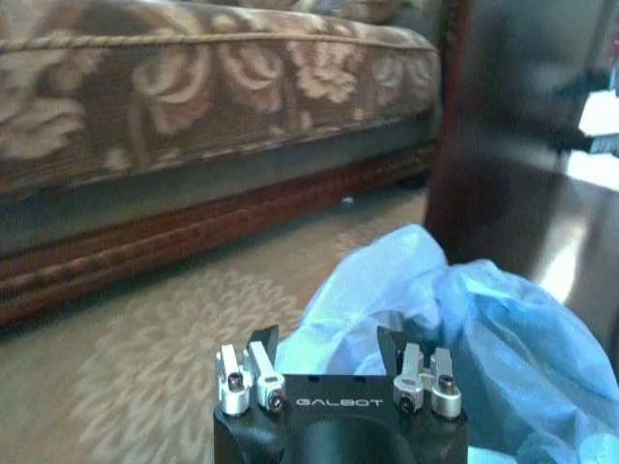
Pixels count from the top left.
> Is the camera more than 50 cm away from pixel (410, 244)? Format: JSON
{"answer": false}
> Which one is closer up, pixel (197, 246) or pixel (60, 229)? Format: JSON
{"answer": "pixel (60, 229)"}
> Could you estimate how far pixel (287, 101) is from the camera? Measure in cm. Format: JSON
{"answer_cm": 69.9}
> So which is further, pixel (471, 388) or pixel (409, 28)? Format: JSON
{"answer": "pixel (409, 28)"}
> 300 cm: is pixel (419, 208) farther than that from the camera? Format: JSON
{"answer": false}
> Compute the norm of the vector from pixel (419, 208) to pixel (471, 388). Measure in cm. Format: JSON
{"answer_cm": 97.4}
